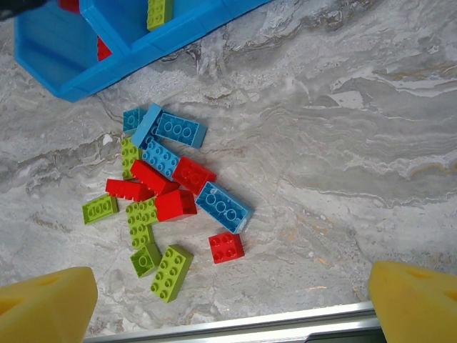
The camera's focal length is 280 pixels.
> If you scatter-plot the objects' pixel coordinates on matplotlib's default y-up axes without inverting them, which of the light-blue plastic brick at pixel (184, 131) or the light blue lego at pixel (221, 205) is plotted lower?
the light-blue plastic brick
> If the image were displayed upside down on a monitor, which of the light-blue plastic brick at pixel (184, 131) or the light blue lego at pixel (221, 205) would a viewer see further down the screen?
the light-blue plastic brick
